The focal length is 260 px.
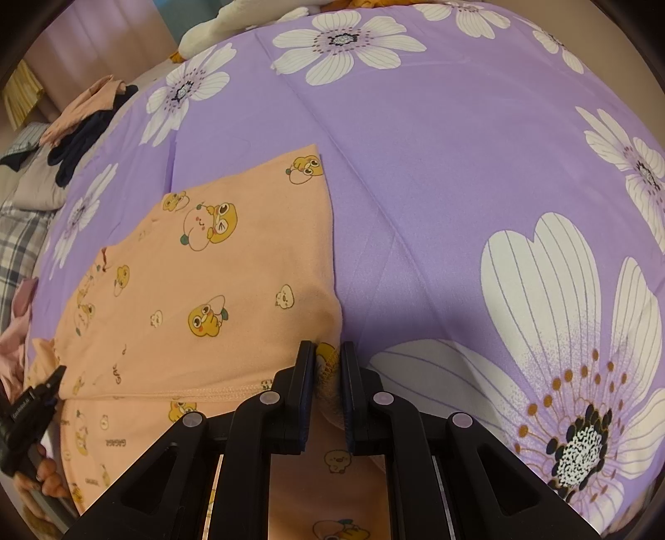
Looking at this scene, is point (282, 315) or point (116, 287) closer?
point (282, 315)

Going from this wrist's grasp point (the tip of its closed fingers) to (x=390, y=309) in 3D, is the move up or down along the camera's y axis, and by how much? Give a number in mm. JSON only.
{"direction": "up", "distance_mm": 26}

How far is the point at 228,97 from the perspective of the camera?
0.26 m

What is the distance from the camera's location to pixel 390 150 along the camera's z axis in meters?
0.16

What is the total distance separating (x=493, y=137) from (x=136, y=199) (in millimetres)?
370

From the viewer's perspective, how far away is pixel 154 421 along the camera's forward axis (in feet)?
0.36

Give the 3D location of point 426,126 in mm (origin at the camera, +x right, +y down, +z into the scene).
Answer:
(74, -125, 163)

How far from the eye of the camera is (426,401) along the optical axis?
0.309 feet

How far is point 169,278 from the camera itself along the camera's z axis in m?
0.15

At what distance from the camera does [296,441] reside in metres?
0.06

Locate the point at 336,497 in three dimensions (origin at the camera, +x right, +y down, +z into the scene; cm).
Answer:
(0.2, 9.1, 8.2)

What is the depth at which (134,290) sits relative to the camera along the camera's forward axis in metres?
0.15

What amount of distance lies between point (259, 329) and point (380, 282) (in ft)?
0.20

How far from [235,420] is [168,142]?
377mm

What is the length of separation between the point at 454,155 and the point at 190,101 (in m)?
0.41

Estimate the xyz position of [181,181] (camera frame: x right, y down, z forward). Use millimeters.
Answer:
(-148, -102, 206)

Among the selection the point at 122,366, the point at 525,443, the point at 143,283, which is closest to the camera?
the point at 525,443

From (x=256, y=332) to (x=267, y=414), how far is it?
5.8cm

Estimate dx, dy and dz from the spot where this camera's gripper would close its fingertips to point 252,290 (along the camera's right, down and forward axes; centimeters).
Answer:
(-4.3, -3.4, 0.1)

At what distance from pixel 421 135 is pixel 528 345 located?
0.518 ft

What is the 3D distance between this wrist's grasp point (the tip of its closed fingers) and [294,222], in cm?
7.6

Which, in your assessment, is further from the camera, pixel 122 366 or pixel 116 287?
pixel 116 287

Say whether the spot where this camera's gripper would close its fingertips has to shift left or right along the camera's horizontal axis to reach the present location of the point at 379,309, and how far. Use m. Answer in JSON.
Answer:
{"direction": "right", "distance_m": 0.021}

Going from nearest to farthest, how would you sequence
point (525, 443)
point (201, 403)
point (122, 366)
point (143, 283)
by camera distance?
1. point (525, 443)
2. point (201, 403)
3. point (122, 366)
4. point (143, 283)

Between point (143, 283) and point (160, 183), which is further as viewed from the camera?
point (160, 183)

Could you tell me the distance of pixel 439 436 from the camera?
6.1 cm

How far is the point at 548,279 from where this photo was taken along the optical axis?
0.10m
